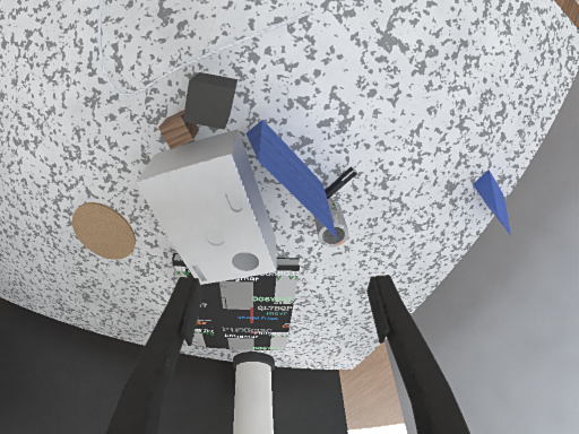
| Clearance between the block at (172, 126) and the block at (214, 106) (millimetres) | 4mm |
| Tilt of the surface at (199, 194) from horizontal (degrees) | 0° |
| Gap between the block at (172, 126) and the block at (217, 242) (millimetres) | 8mm |
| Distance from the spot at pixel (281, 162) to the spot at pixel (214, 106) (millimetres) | 73mm |
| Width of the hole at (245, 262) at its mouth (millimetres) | 29mm |
